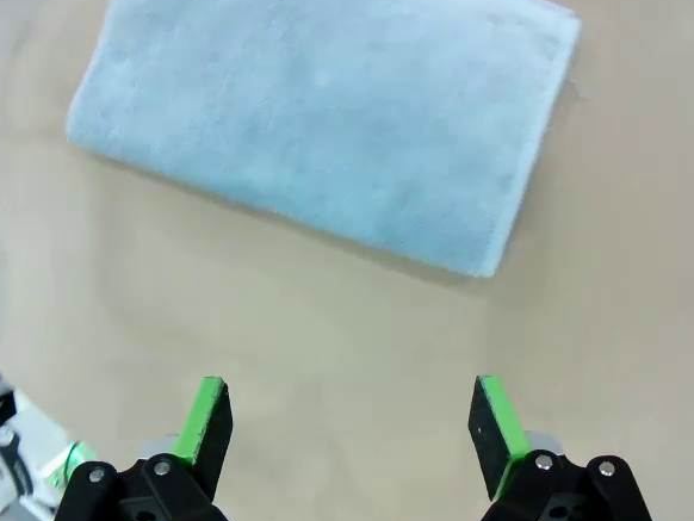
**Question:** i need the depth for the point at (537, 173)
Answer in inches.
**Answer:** 9.0 in

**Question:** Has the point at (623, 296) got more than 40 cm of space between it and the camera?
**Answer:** no

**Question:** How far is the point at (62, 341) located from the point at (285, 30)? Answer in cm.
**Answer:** 35.6 cm

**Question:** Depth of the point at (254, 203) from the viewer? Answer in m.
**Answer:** 0.276 m

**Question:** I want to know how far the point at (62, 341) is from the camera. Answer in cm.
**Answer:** 36.5 cm

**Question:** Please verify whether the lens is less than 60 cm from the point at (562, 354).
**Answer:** yes

